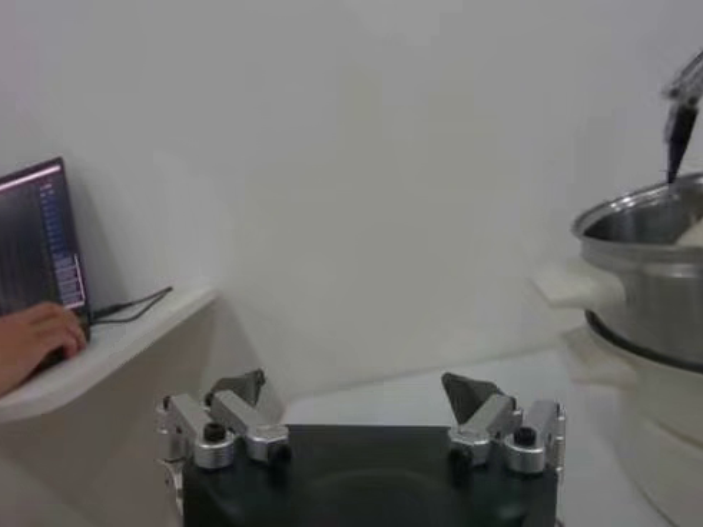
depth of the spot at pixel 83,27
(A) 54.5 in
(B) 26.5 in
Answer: (B)
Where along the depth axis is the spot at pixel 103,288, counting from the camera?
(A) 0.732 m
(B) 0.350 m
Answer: (A)
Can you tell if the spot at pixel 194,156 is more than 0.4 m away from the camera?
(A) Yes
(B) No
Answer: (A)
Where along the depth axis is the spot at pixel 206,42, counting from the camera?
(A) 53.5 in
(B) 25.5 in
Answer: (B)
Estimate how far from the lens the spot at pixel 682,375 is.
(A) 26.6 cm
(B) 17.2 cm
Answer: (A)
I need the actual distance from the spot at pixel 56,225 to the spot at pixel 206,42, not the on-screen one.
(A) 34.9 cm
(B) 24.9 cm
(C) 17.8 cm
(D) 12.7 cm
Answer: (A)
